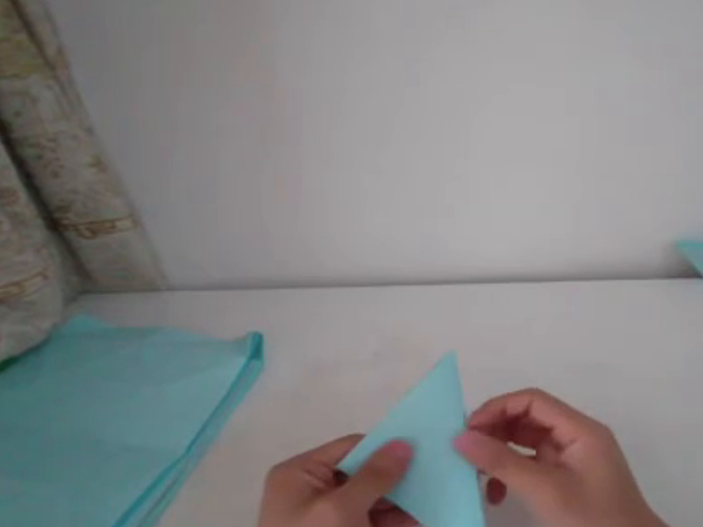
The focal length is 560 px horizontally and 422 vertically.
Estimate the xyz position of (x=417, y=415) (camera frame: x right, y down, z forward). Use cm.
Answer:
(3.9, 11.6, 32.4)

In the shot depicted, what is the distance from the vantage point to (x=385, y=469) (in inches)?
12.05

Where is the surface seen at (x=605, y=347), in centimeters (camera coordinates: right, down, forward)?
(22.4, 9.8, 46.9)

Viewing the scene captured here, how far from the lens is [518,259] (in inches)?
24.57

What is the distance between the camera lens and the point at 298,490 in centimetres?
30.3

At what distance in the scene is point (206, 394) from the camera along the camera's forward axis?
0.477 metres

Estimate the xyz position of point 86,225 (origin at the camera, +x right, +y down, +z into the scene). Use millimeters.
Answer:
(-249, -48, 584)

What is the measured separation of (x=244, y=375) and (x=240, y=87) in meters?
0.449

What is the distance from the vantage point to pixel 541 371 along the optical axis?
0.450 metres

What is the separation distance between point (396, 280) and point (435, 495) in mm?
415

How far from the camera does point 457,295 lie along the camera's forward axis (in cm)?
59.1

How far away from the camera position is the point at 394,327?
55.4cm

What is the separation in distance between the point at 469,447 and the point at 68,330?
1.458 feet

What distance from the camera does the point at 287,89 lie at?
2.212 ft

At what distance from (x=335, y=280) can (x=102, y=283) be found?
255 millimetres

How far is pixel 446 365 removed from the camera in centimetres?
33.6

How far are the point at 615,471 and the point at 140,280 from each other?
20.72 inches
